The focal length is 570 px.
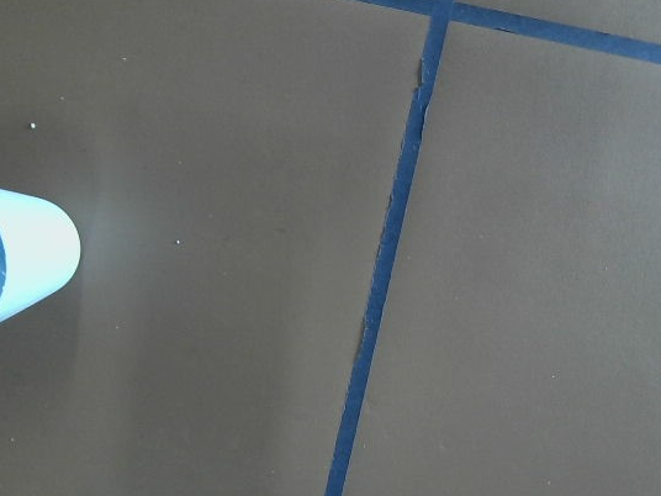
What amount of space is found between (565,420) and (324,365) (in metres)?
0.143

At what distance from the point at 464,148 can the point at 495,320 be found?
0.325ft

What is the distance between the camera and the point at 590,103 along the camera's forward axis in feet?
1.011

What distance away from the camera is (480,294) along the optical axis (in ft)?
1.057

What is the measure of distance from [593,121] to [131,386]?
306mm

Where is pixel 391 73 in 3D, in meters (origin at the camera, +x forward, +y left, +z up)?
(0.315, -0.034, 0.097)

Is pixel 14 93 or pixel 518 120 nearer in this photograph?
pixel 518 120

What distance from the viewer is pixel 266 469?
34.1cm

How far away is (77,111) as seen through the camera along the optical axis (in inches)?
13.04

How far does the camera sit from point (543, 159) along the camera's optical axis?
1.026 feet

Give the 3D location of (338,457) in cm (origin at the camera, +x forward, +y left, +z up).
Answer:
(33.7, -0.5, -12.4)

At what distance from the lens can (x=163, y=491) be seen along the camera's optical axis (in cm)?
34.7

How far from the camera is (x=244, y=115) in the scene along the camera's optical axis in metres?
0.324

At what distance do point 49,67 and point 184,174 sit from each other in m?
0.097

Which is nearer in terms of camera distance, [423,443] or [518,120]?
[518,120]

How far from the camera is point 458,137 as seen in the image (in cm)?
31.6

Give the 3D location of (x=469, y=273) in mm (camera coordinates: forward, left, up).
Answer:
(322, -79, -14)

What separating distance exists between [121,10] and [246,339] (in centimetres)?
19.9

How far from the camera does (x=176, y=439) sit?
1.127 feet

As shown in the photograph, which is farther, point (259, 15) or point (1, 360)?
point (1, 360)

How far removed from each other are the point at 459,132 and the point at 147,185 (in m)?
0.180
